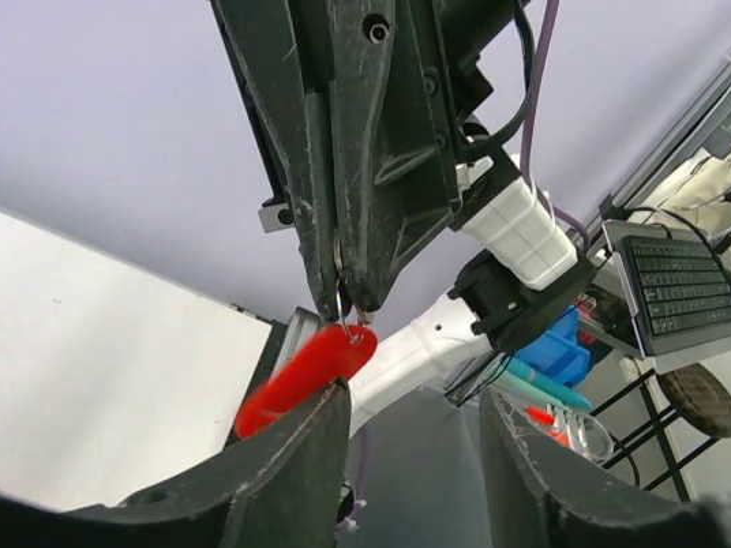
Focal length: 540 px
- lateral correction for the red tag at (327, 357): left
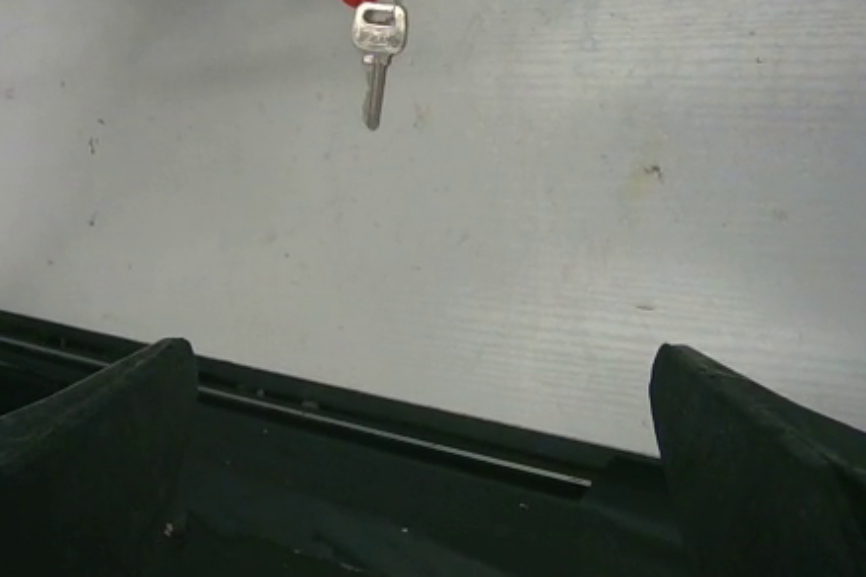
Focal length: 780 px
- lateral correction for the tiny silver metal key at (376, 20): left
